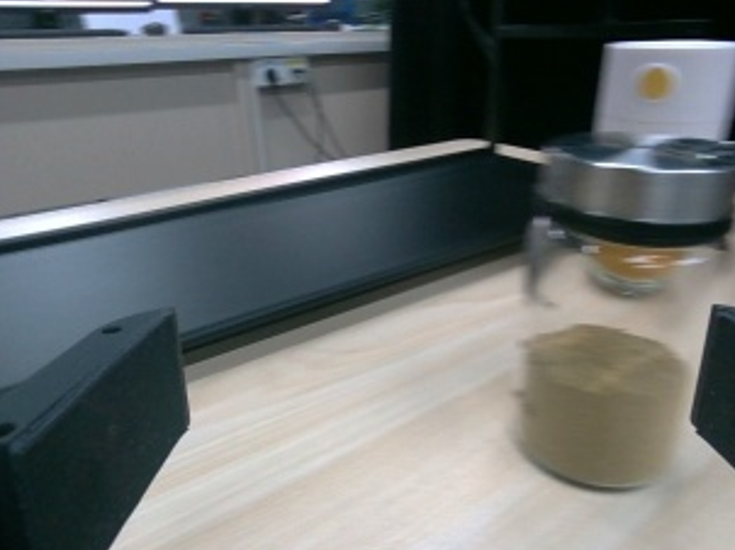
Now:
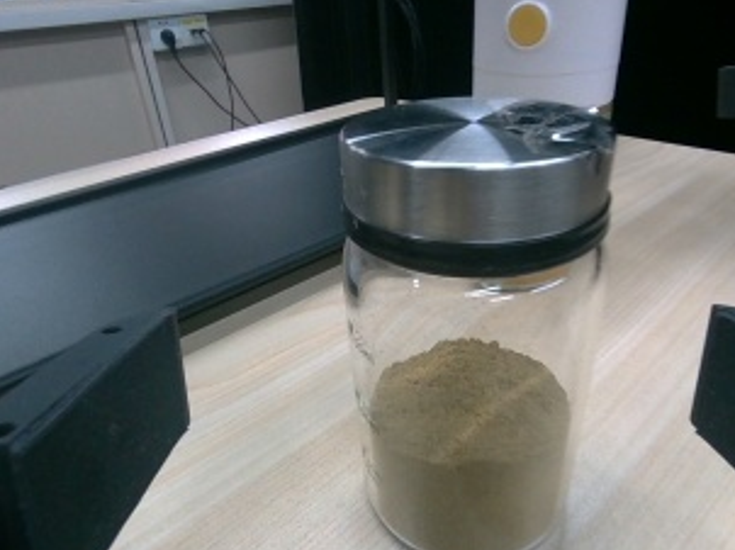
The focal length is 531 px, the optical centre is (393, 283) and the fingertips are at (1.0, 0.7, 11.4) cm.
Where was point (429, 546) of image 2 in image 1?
[569, 468]
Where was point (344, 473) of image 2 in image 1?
[489, 420]
